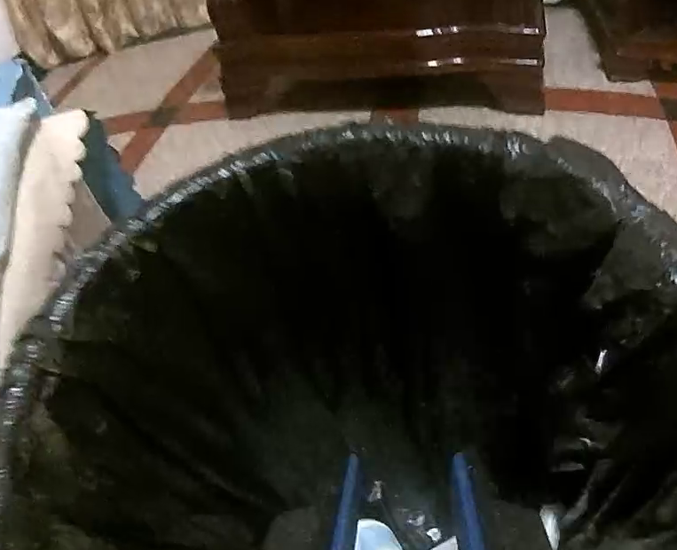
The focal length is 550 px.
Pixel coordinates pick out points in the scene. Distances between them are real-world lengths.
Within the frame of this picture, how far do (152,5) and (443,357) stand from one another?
7.500ft

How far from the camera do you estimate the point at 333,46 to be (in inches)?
46.80

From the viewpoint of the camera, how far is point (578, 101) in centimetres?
119.9

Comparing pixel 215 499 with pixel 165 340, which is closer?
pixel 165 340

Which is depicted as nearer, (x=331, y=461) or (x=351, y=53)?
(x=331, y=461)

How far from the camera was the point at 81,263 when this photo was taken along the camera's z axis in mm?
282

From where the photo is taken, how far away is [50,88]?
213.4cm

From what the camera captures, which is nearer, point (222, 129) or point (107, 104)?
point (222, 129)

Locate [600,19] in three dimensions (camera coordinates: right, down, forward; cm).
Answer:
(69.6, -73.2, 126.8)

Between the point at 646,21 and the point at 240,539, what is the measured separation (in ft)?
4.843

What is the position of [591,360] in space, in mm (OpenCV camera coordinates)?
(122, 41, 242)

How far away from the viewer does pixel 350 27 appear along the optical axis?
1.160 m

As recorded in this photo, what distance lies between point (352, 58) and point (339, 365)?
3.309 ft

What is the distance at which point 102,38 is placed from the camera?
7.141ft

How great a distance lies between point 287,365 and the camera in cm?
35.8

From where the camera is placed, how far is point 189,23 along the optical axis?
2.107m

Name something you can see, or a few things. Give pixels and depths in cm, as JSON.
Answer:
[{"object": "black bag", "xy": [360, 142], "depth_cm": 29.7}]

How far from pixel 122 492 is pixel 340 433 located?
162 mm
